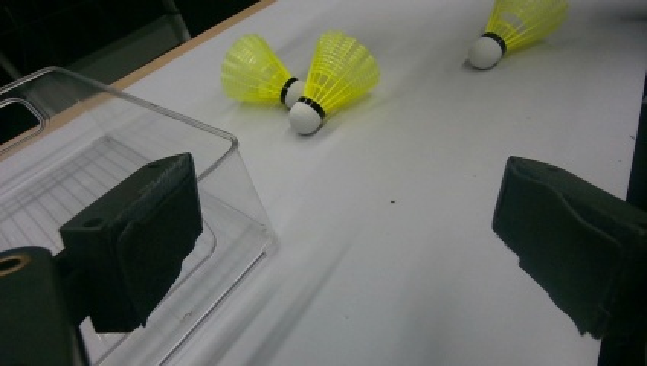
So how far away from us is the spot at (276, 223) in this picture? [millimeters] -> 213 millimeters
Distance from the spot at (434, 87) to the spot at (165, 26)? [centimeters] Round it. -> 172 centimeters
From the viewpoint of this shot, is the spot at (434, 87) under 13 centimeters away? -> no
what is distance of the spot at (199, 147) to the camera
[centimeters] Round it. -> 19 centimeters
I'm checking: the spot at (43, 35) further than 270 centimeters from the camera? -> no
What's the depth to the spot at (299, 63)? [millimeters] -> 383 millimeters
